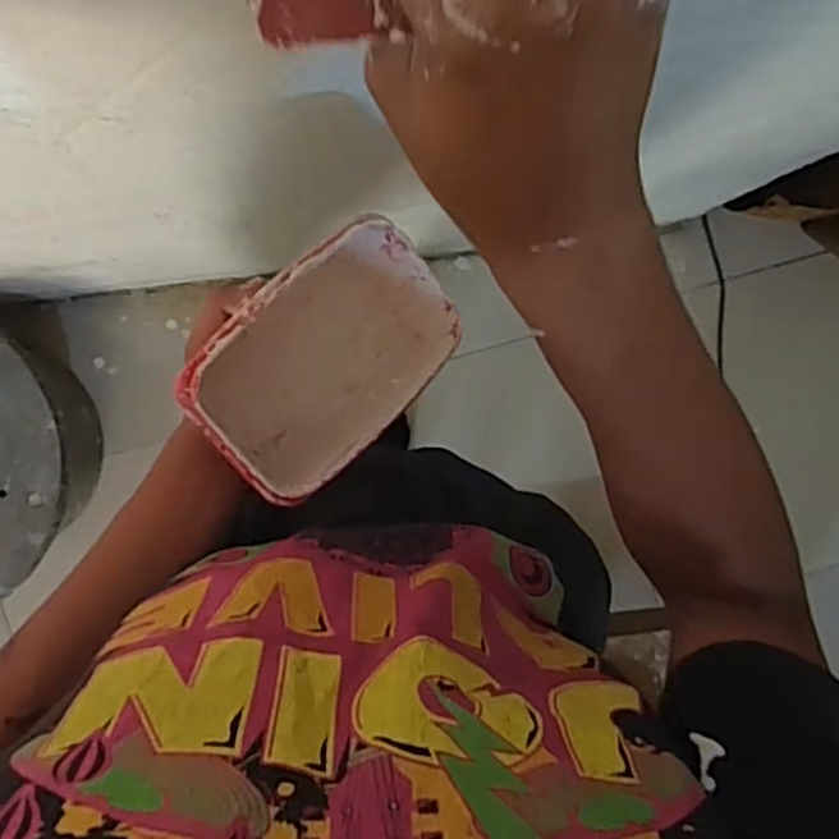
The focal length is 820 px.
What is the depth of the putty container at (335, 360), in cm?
49.0
